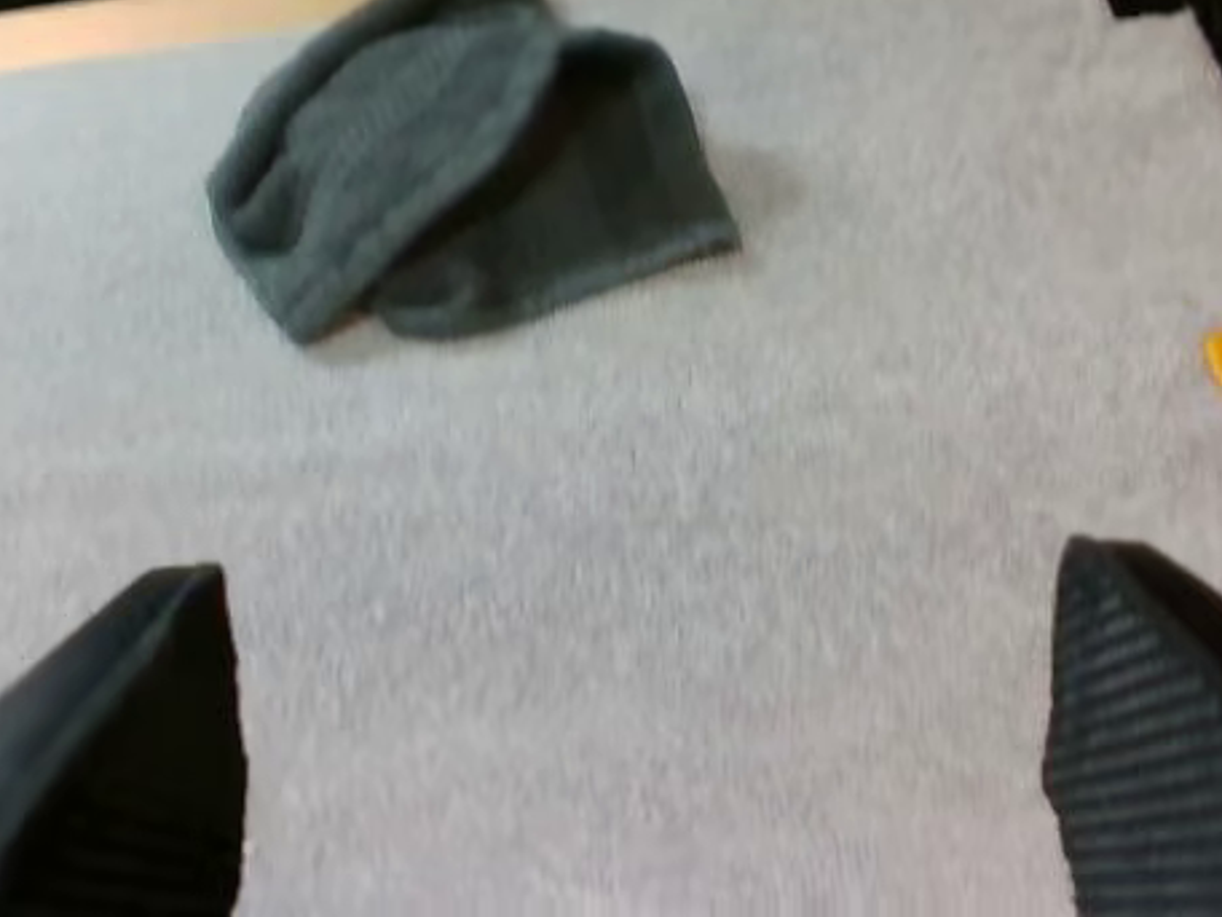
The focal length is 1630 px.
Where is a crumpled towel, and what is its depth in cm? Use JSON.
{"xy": [456, 140], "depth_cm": 55.9}
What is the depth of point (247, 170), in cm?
59.2
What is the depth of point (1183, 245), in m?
0.519
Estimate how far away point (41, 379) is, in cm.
56.0
